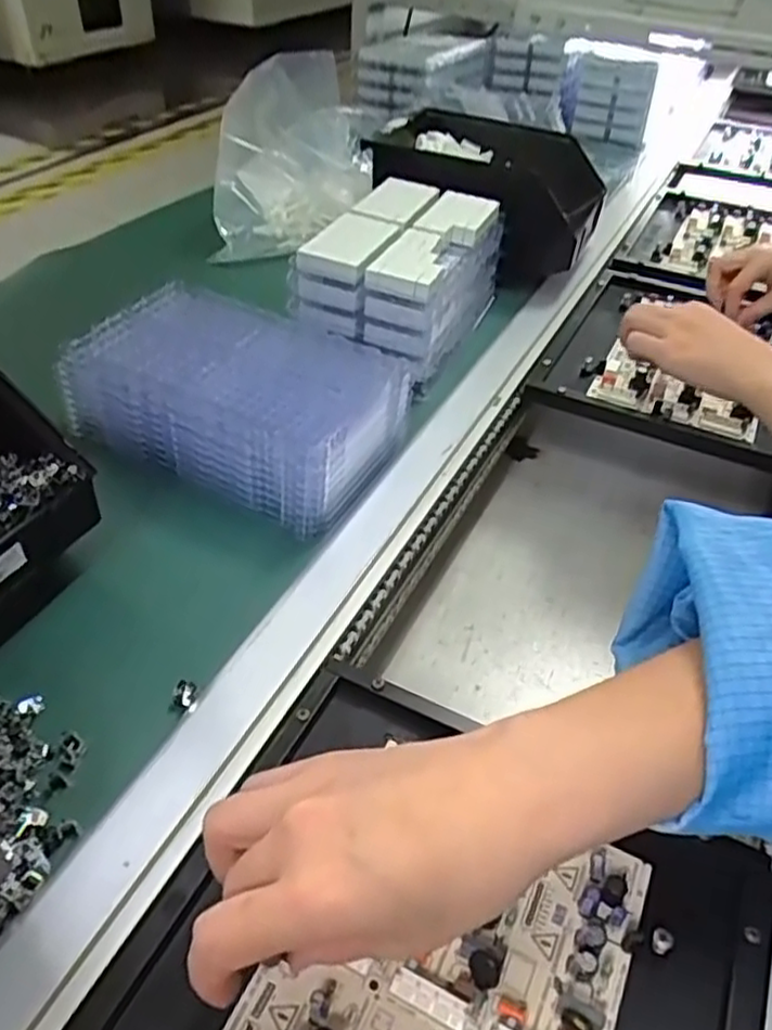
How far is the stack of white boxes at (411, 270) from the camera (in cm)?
66.8
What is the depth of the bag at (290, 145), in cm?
76.8
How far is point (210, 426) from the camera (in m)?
0.499
